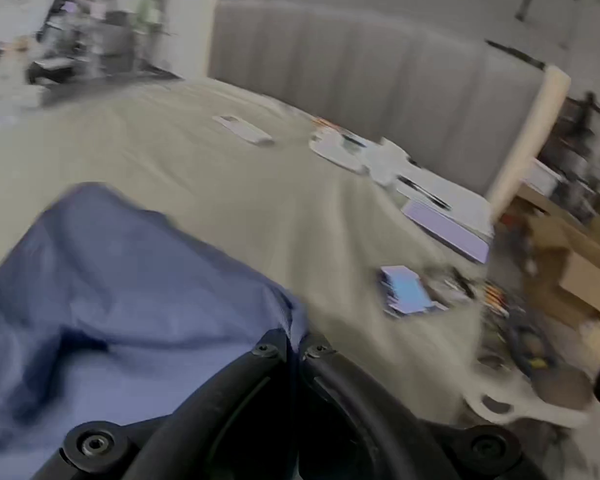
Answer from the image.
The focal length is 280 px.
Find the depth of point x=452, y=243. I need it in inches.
15.9 in
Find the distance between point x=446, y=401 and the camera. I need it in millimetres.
220 mm
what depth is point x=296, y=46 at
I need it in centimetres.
64.7 cm
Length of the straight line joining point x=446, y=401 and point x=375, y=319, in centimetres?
11.5 cm
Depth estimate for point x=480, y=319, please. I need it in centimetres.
30.2 cm
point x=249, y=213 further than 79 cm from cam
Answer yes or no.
no
